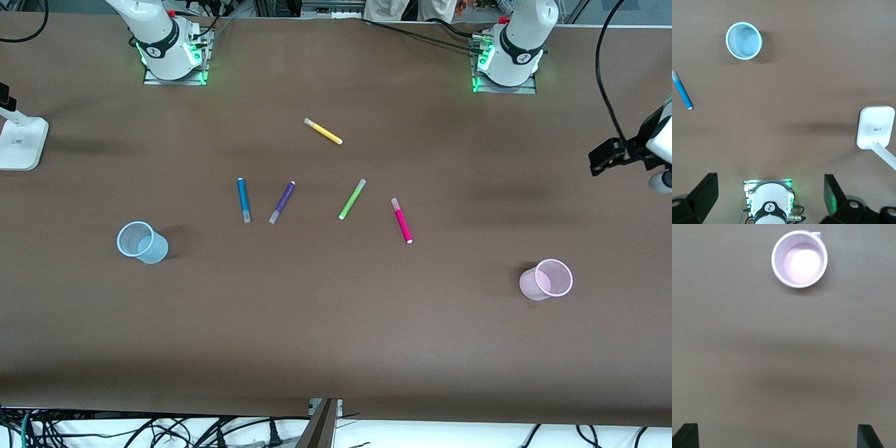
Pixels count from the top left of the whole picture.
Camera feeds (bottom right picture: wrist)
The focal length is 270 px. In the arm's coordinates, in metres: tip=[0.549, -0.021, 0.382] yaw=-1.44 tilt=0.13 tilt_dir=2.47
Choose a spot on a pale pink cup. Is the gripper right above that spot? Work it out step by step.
Pale pink cup: at (800, 260)
Going straight down, the gripper lands at: (808, 325)
Gap right in the picture ≈ -0.016 m
Gap up in the picture ≈ 0.127 m
Picture right, in the arm's axes = (cos(yaw), sin(yaw)) = (cos(-1.44), sin(-1.44)) = (0.130, -0.991)
Picture up, in the arm's axes = (-sin(yaw), cos(yaw)) = (0.991, 0.130)
Move = gap right × picture right + gap up × picture up = -0.016 × (0.130, -0.991) + 0.127 × (0.991, 0.130) = (0.124, 0.032) m
Goal = tip + move = (0.549, -0.021) + (0.124, 0.032) = (0.673, 0.011) m
Distance to move = √(0.124² + 0.032²) = 0.128 m
Lined up (within 0.02 m)? 0.128 ≥ 0.02, so no
